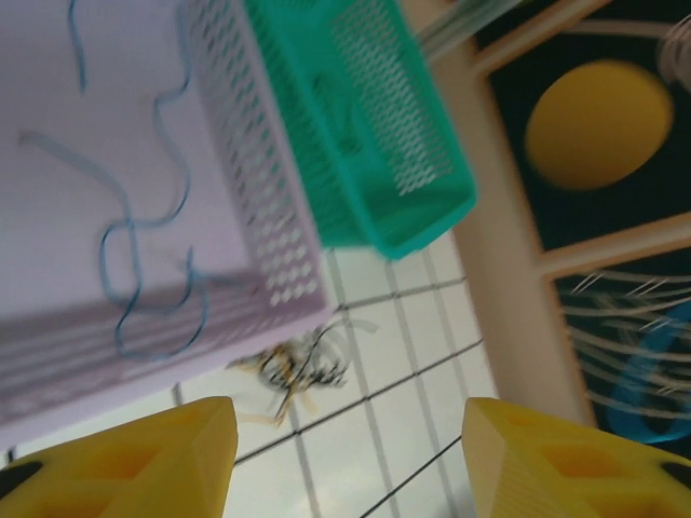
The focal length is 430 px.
Relative to the camera, the spot at pixel x=351, y=253 sits at a depth of twenty inches.
Measured in 3D, the distance from the spot at pixel x=500, y=305 to the spot at pixel x=450, y=435 is ten inches.
Of the two, the spot at pixel x=122, y=69 and the spot at pixel x=427, y=315, the one nearest the camera is the spot at pixel x=122, y=69.
The camera is separated from the spot at pixel x=205, y=40 by fifteen inches.
Measured from the camera, the spot at pixel x=500, y=305 is twenty-eight inches away.
The spot at pixel x=381, y=24 has a depth from the camera of twenty-one inches.
The spot at pixel x=381, y=24 and the spot at pixel x=427, y=315 are fifteen inches apart.
